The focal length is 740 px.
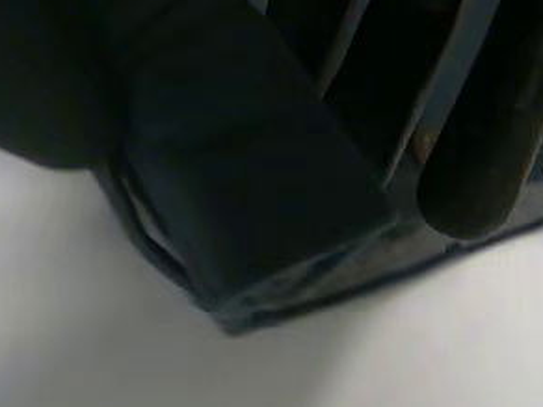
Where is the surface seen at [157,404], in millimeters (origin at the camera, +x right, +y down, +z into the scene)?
(-26, 46, 166)

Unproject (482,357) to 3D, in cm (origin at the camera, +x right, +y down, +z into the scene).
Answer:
(6.3, 4.6, 22.0)

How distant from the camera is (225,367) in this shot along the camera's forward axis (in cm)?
17.9

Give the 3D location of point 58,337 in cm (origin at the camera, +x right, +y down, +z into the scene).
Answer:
(-4.9, 3.1, 16.5)

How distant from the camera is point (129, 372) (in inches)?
6.60

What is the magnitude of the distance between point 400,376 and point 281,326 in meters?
0.04

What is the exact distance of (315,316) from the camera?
0.661 ft

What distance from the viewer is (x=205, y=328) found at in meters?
0.18

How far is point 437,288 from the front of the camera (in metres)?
0.23

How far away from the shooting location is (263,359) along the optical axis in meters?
0.19

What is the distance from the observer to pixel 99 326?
0.17 meters

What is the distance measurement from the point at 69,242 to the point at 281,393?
0.07 m

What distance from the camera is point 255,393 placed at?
0.586 ft

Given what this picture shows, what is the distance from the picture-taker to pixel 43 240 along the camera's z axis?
17.8 cm
